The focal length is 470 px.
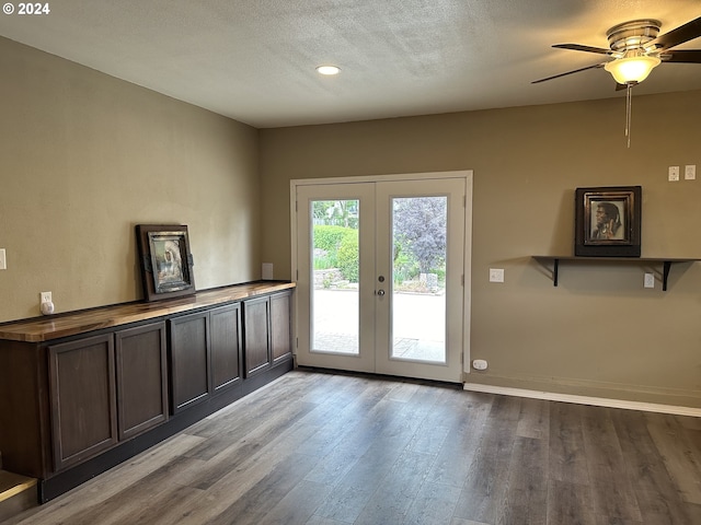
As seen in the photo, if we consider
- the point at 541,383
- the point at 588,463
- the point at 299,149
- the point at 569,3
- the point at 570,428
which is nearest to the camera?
the point at 569,3

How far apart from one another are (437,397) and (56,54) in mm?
3902

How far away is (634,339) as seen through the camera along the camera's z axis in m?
4.03

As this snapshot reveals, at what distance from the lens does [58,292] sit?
309cm

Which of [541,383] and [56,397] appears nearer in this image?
[56,397]

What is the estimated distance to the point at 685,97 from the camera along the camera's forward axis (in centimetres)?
380

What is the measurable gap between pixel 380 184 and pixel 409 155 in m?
0.39

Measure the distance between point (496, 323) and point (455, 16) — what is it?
9.20ft

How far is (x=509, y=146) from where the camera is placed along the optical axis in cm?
431

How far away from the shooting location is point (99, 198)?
3381 millimetres

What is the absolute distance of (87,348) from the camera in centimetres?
281

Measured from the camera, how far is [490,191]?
14.4 feet

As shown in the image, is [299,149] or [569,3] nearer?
[569,3]

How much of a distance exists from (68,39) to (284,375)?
346cm

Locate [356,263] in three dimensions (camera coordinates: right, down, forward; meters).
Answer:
(0.06, 0.01, 4.92)

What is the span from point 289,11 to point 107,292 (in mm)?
2324

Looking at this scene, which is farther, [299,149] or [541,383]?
[299,149]

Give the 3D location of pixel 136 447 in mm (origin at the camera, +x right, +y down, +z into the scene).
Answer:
(-1449, 1256, 3213)

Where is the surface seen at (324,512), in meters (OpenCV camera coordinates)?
(-0.14, 1.34, 2.54)

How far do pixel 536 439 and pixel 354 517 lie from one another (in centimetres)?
163

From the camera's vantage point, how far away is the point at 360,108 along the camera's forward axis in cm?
438

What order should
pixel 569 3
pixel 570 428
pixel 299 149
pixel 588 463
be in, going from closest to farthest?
pixel 569 3, pixel 588 463, pixel 570 428, pixel 299 149

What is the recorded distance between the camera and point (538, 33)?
106 inches
